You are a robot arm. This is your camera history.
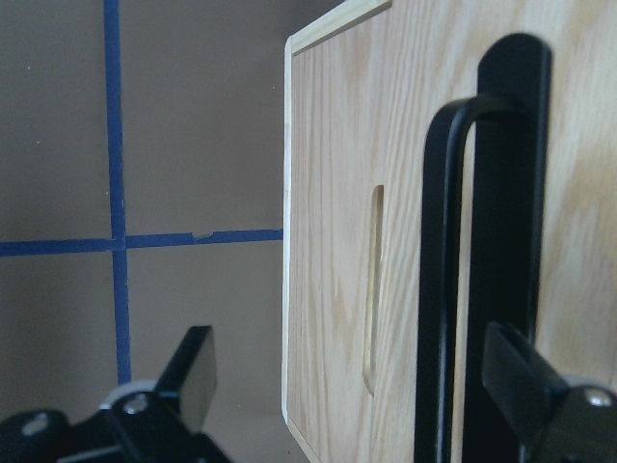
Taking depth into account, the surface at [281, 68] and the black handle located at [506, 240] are 25.9 cm apart.
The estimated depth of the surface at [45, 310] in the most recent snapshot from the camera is 32.4 cm.
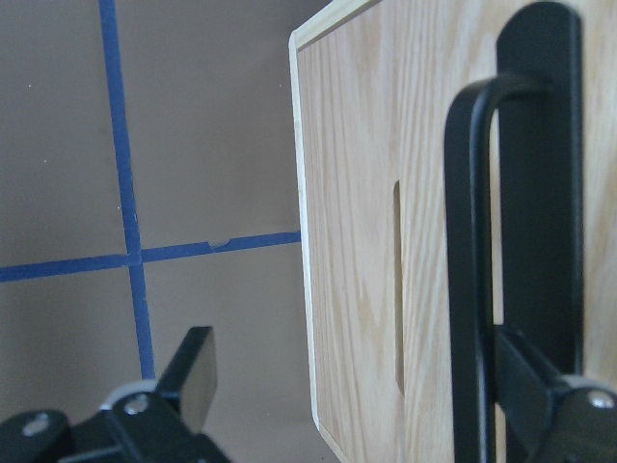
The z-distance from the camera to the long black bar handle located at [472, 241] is 13.6 cm.
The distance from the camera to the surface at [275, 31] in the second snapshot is 34.6 cm.
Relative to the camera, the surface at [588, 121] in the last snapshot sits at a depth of 14.3 cm.
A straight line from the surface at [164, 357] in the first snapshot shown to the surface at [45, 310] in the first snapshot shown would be 9.4 cm long.
